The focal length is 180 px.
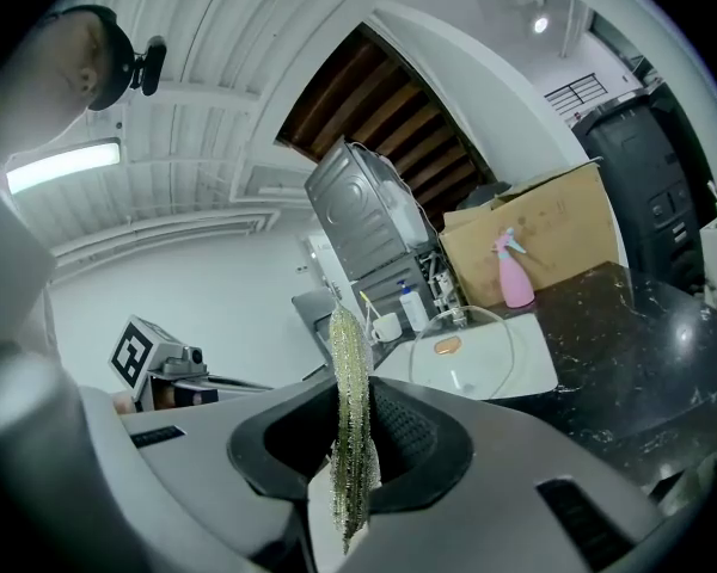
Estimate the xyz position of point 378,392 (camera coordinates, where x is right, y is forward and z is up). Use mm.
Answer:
(10, 87, -56)

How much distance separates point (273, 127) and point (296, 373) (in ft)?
8.56

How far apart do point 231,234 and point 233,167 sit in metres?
0.92

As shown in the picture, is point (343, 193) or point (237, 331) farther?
point (237, 331)

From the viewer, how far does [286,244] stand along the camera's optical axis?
8.783ft

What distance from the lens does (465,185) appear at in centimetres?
197.6

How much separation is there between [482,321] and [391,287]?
61.9 cm

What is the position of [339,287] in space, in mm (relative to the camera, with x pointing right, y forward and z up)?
(-306, 2957, -10)

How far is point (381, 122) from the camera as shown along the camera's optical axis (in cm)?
133.5

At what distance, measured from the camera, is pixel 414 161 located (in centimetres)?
171.8

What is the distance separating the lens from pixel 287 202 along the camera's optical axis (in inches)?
87.98

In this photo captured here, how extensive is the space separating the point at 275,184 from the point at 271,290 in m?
1.38

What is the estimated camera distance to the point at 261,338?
1.95 m

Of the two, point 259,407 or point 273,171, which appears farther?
point 273,171

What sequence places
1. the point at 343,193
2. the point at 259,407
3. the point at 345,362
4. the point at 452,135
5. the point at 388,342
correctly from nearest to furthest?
the point at 259,407 → the point at 345,362 → the point at 388,342 → the point at 343,193 → the point at 452,135

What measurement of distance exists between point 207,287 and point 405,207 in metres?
2.23

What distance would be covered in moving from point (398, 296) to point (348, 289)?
2045mm

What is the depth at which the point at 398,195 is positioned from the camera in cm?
101.6

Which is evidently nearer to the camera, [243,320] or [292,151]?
[292,151]

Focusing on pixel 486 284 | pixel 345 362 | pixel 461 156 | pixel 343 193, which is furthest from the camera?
pixel 461 156

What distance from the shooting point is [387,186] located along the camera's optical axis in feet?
3.31

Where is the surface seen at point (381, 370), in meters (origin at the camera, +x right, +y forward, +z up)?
(0.072, 0.526, -0.261)

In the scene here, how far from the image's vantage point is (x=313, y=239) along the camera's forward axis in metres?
2.98
